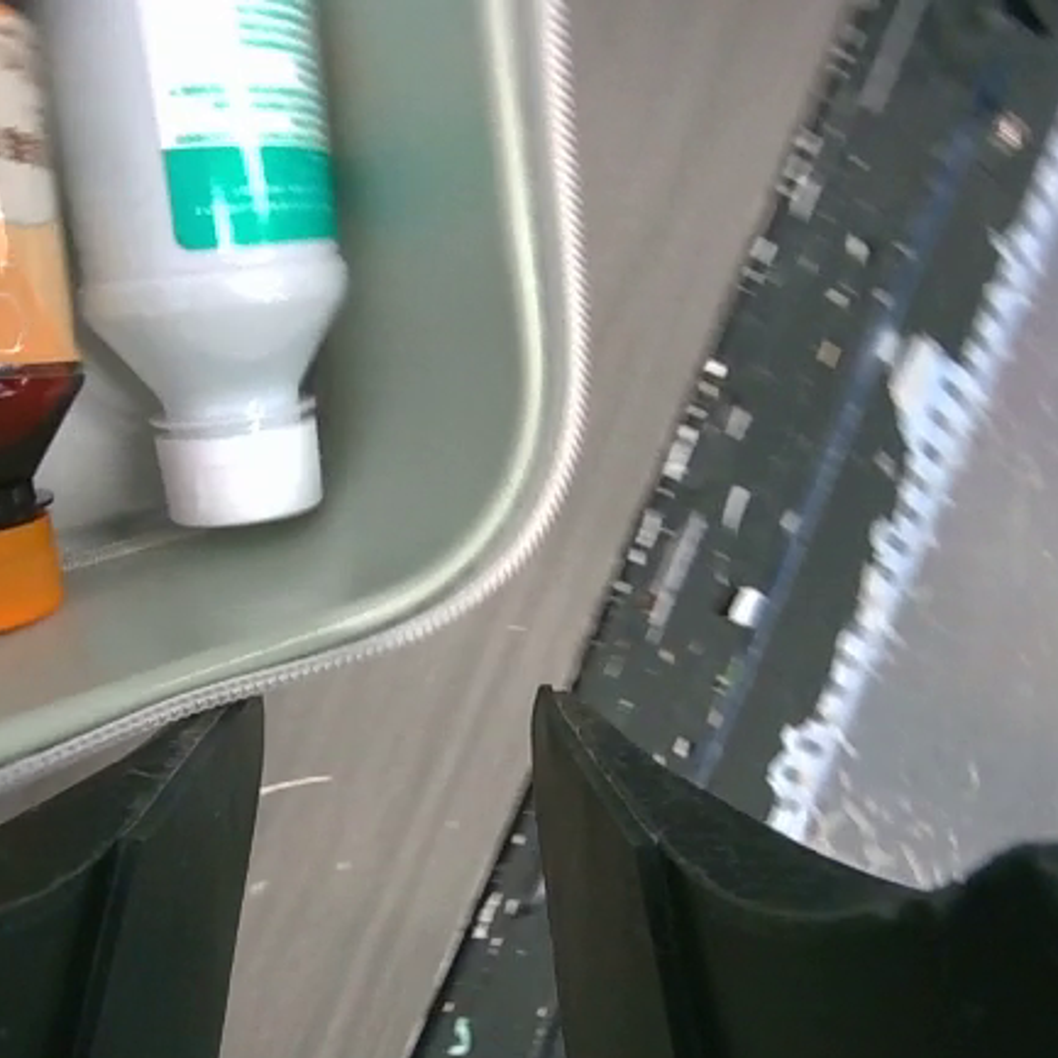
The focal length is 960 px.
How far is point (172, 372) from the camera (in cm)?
16.2
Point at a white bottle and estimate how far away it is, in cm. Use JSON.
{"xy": [186, 98], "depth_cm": 14.0}
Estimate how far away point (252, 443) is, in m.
0.166
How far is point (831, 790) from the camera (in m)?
0.343
